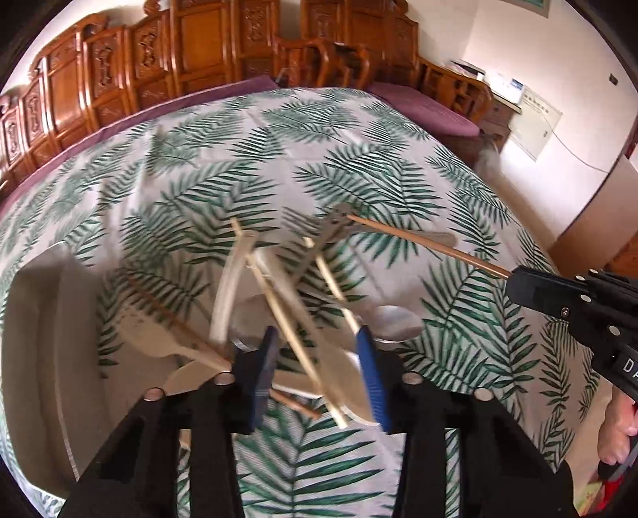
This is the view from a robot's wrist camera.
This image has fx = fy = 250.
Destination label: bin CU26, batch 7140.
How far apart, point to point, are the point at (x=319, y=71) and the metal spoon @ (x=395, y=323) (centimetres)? 68.9 cm.
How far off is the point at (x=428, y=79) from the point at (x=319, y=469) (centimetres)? 155.1 cm.
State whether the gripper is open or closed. It's open.
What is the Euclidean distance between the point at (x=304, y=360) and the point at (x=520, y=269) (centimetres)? 13.8 cm.
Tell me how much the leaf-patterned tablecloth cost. I can't tell what the tablecloth cost from a photo.
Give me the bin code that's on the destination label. The bin code on the label is CU26.
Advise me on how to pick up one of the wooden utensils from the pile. Grip it around the middle of its thin handle and lift slowly so the overlapping utensils don't get dragged along.
